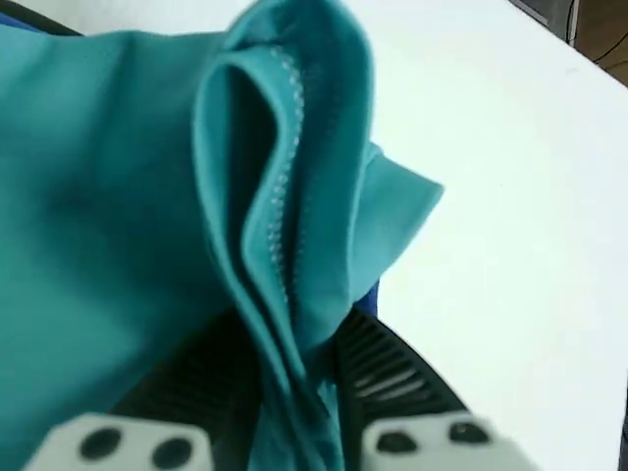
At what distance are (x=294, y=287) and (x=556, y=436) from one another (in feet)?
0.85

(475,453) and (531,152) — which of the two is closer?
(475,453)

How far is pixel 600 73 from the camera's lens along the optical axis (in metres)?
0.32

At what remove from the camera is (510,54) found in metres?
0.28

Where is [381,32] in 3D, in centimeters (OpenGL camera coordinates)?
(3.1, 10.9, -23.9)

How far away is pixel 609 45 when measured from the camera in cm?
137.6

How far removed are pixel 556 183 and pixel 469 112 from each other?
85 mm

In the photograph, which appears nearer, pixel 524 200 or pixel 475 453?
pixel 475 453

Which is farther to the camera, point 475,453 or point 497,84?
point 497,84

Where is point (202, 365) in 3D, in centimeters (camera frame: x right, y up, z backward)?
(-2.7, -2.8, -9.7)

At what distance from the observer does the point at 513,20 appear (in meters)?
0.28

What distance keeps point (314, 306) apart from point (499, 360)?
0.20 m

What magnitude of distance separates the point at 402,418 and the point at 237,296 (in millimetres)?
44

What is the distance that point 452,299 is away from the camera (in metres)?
0.25

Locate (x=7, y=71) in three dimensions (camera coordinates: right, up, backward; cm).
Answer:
(-9.1, 4.7, -12.6)

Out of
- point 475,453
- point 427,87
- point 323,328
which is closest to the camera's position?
point 475,453

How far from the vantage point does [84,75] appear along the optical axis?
0.13m

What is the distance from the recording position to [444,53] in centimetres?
25.8

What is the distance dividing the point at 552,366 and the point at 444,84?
191 millimetres

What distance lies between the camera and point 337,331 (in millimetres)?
115

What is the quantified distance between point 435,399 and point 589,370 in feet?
0.90

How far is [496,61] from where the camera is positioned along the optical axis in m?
0.28

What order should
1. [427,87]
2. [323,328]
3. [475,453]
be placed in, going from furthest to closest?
1. [427,87]
2. [323,328]
3. [475,453]
